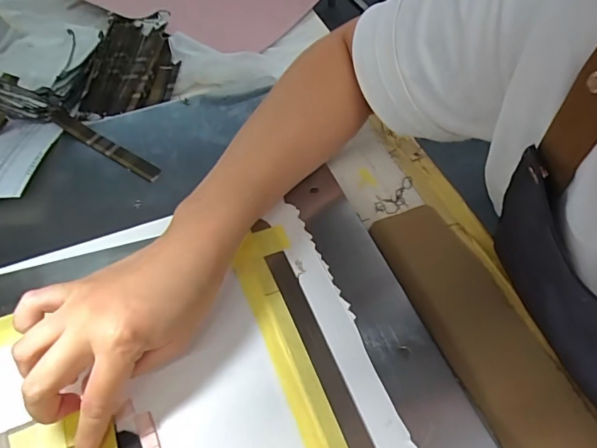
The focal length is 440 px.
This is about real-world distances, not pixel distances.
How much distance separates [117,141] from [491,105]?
1.080 feet

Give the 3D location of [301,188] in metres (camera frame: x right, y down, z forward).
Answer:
(0.003, -0.032, 0.391)

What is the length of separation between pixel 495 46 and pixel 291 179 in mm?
174

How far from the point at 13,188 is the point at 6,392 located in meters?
0.168

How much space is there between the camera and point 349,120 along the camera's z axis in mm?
382

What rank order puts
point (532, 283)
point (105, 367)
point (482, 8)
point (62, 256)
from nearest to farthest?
point (105, 367) < point (482, 8) < point (532, 283) < point (62, 256)

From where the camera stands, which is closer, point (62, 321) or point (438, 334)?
point (62, 321)

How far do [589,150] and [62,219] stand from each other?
38.5 centimetres

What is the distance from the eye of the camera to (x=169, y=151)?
0.421 m

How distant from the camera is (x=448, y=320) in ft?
1.159

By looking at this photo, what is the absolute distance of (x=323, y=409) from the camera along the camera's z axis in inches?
11.57

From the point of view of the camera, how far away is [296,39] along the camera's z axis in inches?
22.14

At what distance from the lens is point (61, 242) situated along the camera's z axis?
364 millimetres

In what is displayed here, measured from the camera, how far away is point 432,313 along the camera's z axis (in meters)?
0.358

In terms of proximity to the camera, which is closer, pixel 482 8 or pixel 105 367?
pixel 105 367

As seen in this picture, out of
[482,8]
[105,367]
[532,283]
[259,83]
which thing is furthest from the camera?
[259,83]

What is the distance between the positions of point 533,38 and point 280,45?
1.152 ft

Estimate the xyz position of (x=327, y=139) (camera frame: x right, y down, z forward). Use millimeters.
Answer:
(24, -72, 377)

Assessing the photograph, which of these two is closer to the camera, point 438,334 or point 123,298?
point 123,298

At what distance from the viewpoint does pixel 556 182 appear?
26.5cm

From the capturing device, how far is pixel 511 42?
0.274 m

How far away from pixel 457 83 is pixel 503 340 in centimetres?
19.6

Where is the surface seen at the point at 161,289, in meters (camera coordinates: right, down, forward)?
(-0.084, 0.040, 0.271)
